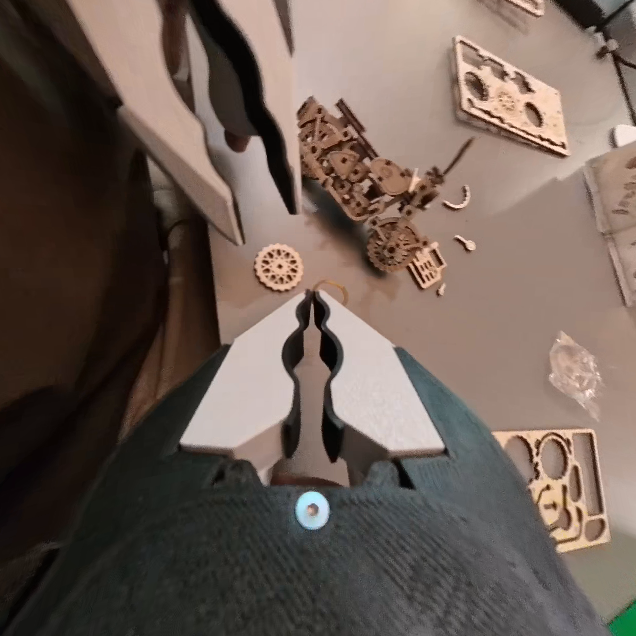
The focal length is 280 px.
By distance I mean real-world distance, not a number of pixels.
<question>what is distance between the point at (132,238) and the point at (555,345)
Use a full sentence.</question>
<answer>The 3D distance between the point at (132,238) and the point at (555,345) comes to 355 mm.</answer>
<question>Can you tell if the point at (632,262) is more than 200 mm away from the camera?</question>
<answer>yes</answer>
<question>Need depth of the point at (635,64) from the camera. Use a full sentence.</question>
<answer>From the lens, the point at (635,64) is about 437 mm away.</answer>
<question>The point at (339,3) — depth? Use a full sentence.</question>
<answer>Seen from the camera, the point at (339,3) lies at a depth of 248 mm.</answer>
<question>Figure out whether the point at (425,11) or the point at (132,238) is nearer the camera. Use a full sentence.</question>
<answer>Between the point at (132,238) and the point at (425,11), the lens is nearest to the point at (132,238).</answer>
